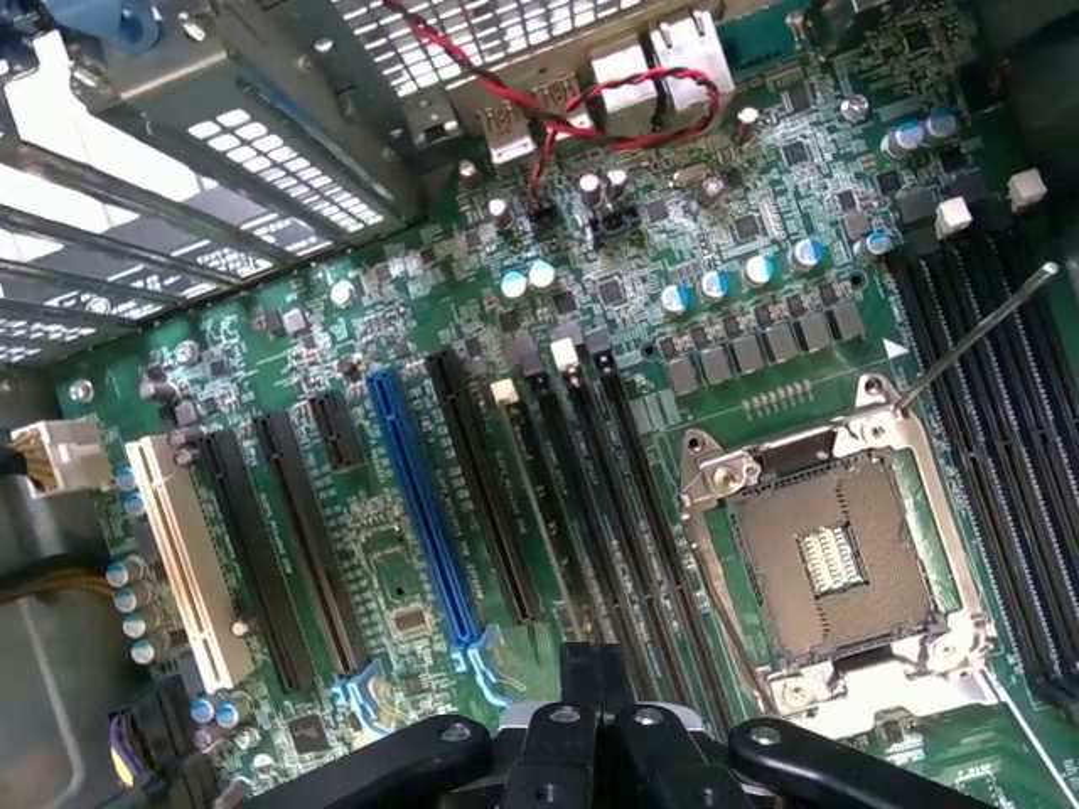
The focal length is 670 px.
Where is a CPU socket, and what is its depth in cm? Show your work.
Pixel: (837, 567)
Opposite edges: (791, 434), (884, 712)
Span in the image = sqrt((884 - 791)^2 + (712 - 434)^2) = 293 px
Actual span: about 8.8 cm
Distance from the camera = focal length * actual span / span in the image = 670 * 8.8 / 293 = 20.1 cm
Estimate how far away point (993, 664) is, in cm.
20.2
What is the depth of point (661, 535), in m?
0.206
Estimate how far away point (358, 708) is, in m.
0.207
